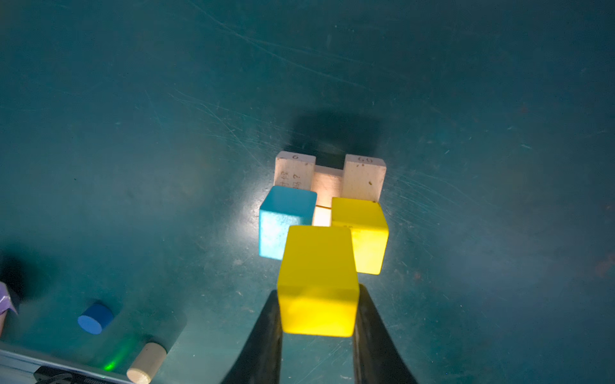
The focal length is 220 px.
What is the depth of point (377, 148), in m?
0.156
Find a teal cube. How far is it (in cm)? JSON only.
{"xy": [286, 219], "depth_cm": 11.5}
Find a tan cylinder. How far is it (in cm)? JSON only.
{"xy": [146, 364], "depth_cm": 26.0}
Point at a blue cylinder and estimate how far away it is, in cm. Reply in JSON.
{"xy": [94, 319], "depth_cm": 25.2}
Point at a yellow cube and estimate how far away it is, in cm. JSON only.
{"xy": [366, 236], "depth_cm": 11.3}
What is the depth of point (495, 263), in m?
0.177
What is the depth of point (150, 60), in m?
0.153
